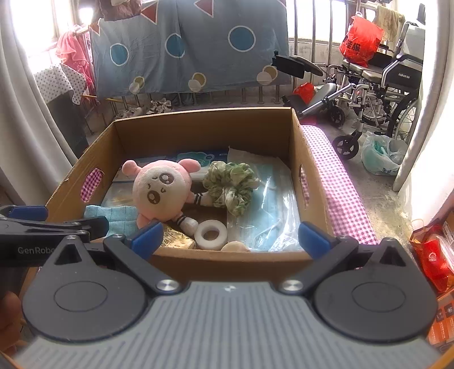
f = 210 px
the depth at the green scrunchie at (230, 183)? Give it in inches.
Its depth is about 13.2 in.

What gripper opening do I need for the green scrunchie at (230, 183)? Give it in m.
Maybe 0.078 m.

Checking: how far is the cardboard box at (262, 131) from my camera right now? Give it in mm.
Approximately 405 mm.

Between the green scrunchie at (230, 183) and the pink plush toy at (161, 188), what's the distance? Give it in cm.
roughly 10.7 cm

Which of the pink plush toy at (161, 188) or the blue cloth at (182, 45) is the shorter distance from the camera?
The pink plush toy is closest.

